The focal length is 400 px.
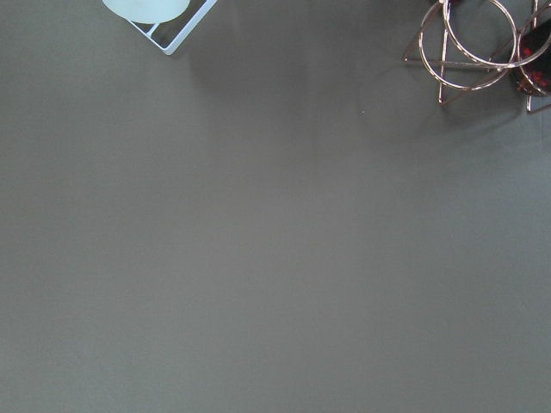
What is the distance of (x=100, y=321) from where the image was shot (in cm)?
43.1

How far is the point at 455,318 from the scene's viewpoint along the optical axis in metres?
0.416

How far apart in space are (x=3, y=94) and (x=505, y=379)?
0.615 meters

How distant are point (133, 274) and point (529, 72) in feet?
1.447

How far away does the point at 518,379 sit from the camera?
414mm

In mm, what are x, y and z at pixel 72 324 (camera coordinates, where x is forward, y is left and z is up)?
(432, 220, -126)

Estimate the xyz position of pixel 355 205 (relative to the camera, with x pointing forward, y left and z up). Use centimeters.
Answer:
(42.0, -8.3, 0.4)

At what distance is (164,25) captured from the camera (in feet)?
1.368

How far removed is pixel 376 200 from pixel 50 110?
363 mm

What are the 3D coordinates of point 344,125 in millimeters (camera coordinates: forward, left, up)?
(420, -72, 88)

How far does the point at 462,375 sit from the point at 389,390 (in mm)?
77

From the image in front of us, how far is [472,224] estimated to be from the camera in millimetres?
415

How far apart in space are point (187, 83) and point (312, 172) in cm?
16.3

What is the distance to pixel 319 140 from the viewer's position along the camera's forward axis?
16.59 inches

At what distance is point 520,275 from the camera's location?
1.356 ft

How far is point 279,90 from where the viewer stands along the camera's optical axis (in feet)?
1.387

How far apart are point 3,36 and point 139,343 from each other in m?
0.367

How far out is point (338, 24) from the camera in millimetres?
420
